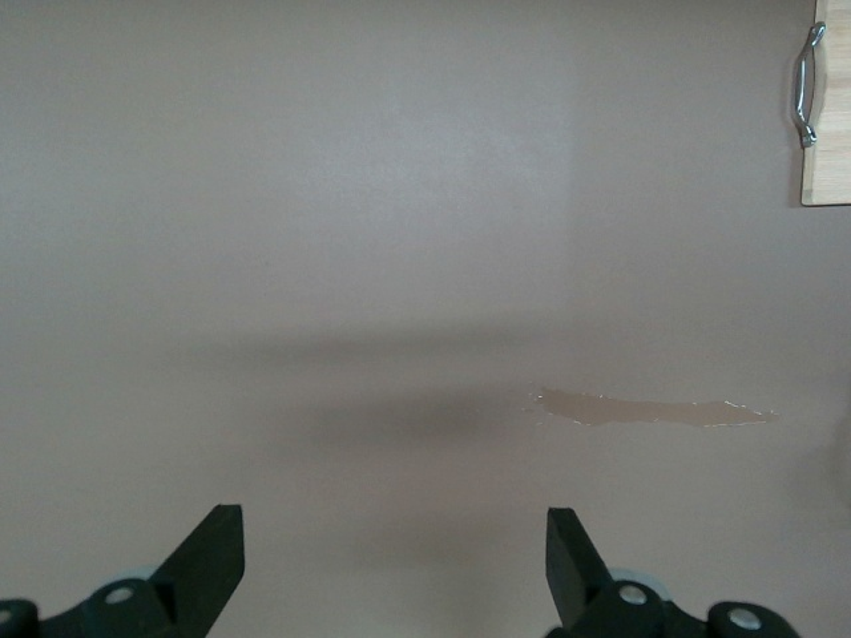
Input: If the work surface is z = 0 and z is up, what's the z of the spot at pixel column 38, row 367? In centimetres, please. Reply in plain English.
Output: Relative to the work surface, the height of the spot at pixel column 38, row 367 is 0.0cm.
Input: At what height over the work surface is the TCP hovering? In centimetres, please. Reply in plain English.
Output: The tool tip's height over the work surface is 39.7cm.
